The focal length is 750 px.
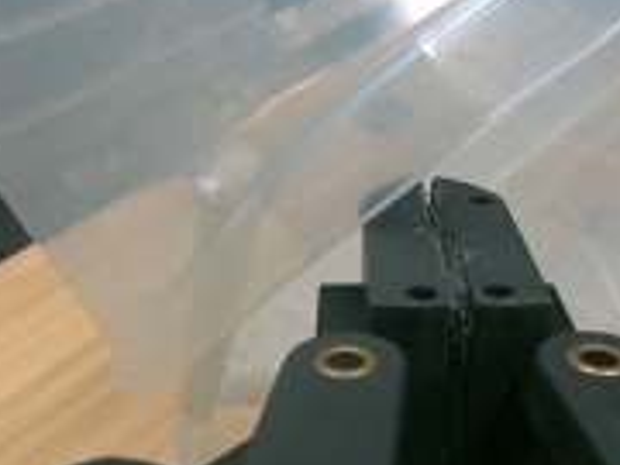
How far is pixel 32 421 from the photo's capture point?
1.198ft

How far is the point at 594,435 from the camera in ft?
0.205

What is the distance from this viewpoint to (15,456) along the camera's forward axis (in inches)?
13.76

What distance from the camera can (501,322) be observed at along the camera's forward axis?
3.27 inches

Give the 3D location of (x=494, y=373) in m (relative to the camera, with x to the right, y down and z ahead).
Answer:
(0.021, 0.016, 0.084)

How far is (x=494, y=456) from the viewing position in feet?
0.283

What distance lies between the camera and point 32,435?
35.8 cm

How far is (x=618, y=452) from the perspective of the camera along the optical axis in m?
0.060

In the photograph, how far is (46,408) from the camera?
370 millimetres

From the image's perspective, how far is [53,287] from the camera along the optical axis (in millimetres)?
441
